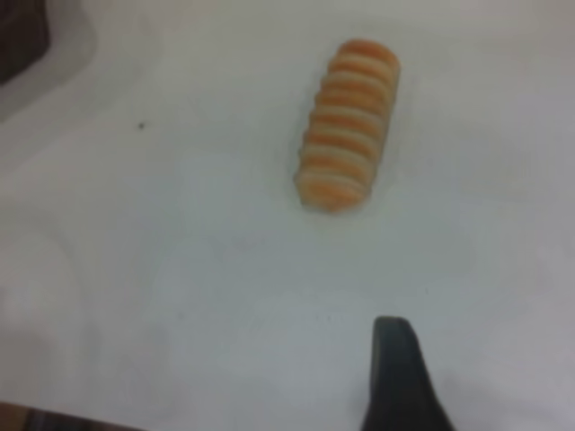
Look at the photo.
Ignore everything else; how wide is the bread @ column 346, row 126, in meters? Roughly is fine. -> 0.06 m, roughly.
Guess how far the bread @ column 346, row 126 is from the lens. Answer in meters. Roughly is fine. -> About 0.42 m from the camera.
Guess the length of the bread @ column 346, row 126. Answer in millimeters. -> About 145 mm, I think.
